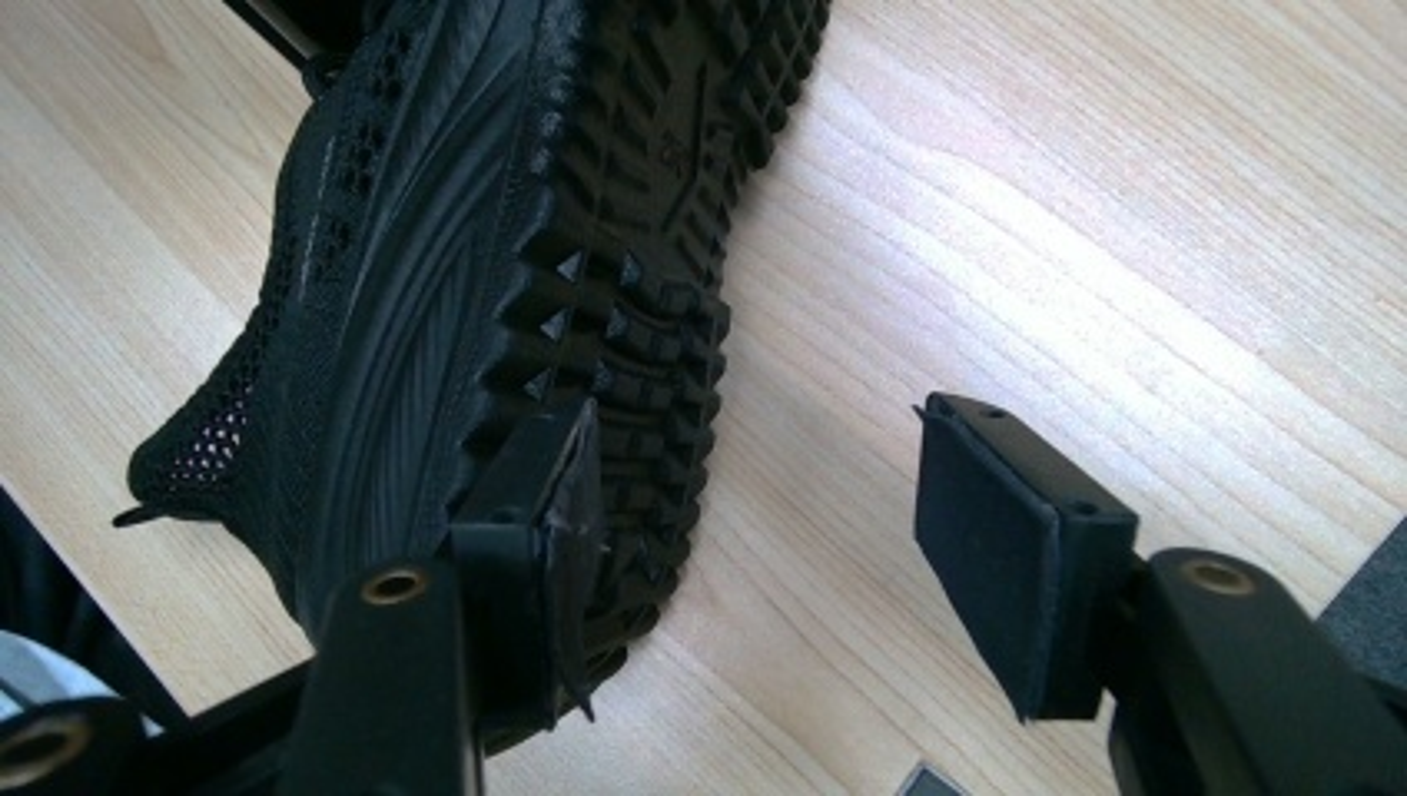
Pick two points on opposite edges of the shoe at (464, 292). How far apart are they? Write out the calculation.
True span ≈ 10.3 cm
Edge pixels: (273, 243), (722, 359)
Apparent span = √((722 - 273)² + (359 - 243)²) = 464 px
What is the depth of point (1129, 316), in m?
0.17
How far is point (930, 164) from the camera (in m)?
0.19
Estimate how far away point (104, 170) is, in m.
0.22
